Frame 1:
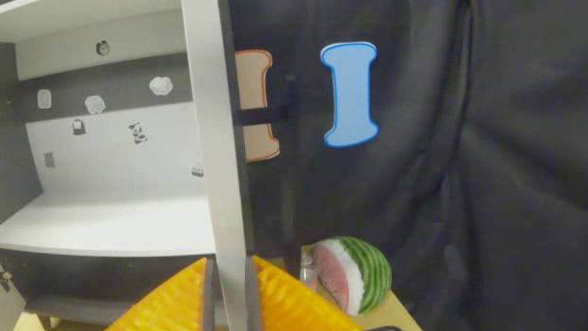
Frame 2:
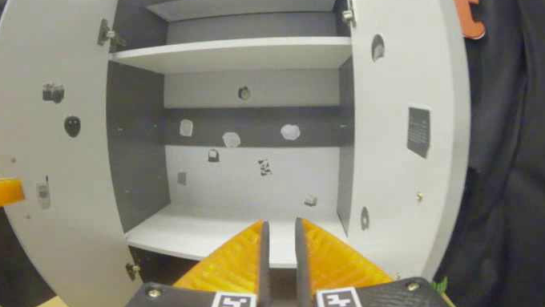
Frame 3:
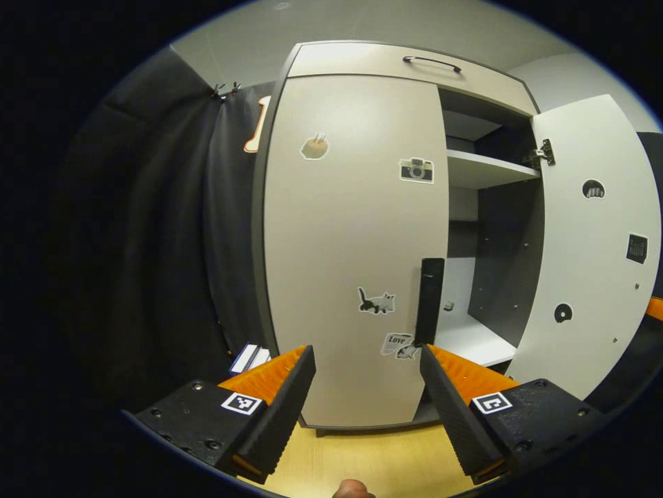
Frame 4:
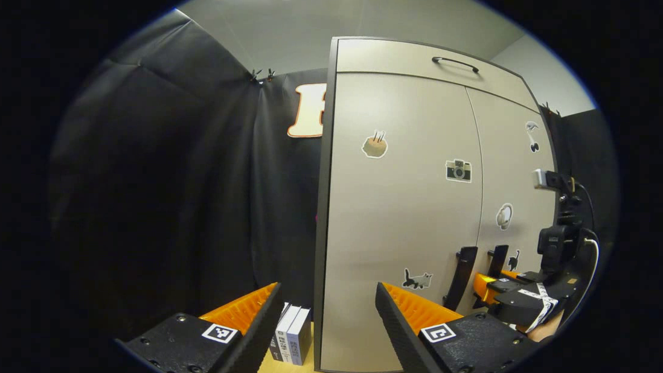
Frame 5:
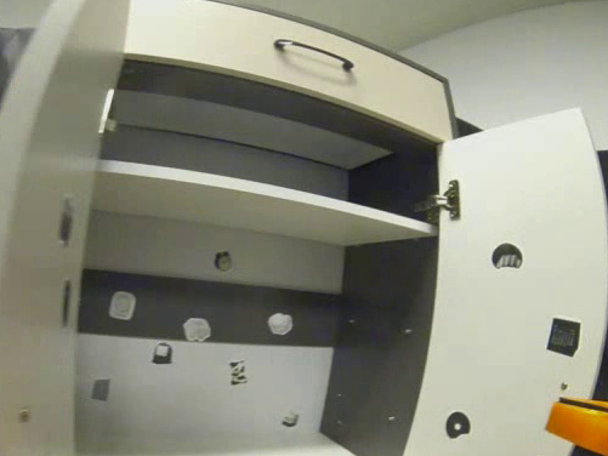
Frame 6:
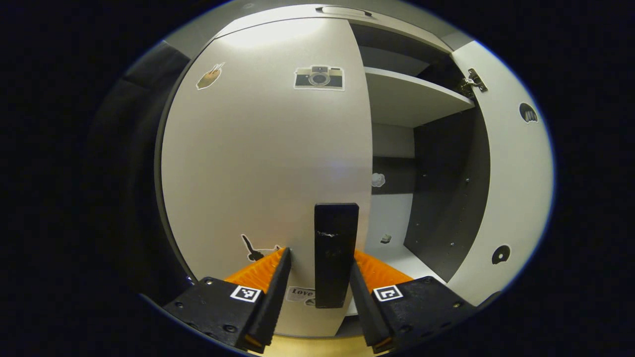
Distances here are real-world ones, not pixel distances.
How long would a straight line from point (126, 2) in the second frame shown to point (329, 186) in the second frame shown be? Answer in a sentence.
distance from point (126, 2) in the second frame shown to point (329, 186) in the second frame shown is roughly 69.8 centimeters
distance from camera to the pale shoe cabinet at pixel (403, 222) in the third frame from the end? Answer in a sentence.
Looking through the camera, the pale shoe cabinet at pixel (403, 222) in the third frame from the end is about 27.0 centimeters away.
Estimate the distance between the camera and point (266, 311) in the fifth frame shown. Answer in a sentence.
Measured from the camera, point (266, 311) in the fifth frame shown is 65.4 centimeters away.
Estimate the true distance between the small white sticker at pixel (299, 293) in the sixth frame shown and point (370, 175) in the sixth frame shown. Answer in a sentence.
The estimated distance from point (370, 175) in the sixth frame shown to the small white sticker at pixel (299, 293) in the sixth frame shown is 18.0 centimeters.
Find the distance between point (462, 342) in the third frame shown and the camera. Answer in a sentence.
The distance between the camera and point (462, 342) in the third frame shown comes out to 41.8 centimeters.
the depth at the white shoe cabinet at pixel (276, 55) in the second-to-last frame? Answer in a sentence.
From where the picture was taken, the white shoe cabinet at pixel (276, 55) in the second-to-last frame is about 43.4 centimeters away.
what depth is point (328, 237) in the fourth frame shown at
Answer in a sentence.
Along the camera's viewing axis, point (328, 237) in the fourth frame shown is 28.7 centimeters out.
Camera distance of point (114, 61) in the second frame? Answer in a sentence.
In camera coordinates, point (114, 61) in the second frame has a depth of 39.9 centimeters.
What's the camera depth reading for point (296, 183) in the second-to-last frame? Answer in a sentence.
From the lens, point (296, 183) in the second-to-last frame is about 71.3 centimeters away.
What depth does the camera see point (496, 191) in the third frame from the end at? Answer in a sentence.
Point (496, 191) in the third frame from the end is at a depth of 24.3 centimeters.
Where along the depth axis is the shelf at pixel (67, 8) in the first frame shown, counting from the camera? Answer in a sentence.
The shelf at pixel (67, 8) in the first frame shown appears at a camera distance of 32.6 centimeters.
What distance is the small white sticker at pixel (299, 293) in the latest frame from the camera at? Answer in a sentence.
The small white sticker at pixel (299, 293) in the latest frame lies at roughly 15.1 centimeters from the camera.
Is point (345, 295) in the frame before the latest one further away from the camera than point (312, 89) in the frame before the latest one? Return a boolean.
true
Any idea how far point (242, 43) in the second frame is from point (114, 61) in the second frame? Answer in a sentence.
The segment joining point (242, 43) in the second frame and point (114, 61) in the second frame has a length of 25.8 centimeters.
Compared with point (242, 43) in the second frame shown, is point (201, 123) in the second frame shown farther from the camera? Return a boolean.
true
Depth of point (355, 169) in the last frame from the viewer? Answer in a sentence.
The distance between the camera and point (355, 169) in the last frame comes out to 13.3 centimeters.
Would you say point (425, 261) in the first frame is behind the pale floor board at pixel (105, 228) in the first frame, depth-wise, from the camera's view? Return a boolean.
true
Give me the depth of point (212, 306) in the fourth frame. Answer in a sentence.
The camera is separated from point (212, 306) in the fourth frame by 48.5 centimeters.
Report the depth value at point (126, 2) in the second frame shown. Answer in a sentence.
Relative to the camera, point (126, 2) in the second frame shown sits at a depth of 38.0 centimeters.
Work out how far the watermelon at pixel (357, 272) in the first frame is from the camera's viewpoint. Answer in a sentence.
The watermelon at pixel (357, 272) in the first frame has a depth from the camera of 64.5 centimeters.
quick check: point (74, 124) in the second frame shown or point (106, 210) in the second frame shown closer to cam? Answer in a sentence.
Measured from the camera, the closer of point (74, 124) in the second frame shown and point (106, 210) in the second frame shown is point (74, 124) in the second frame shown.
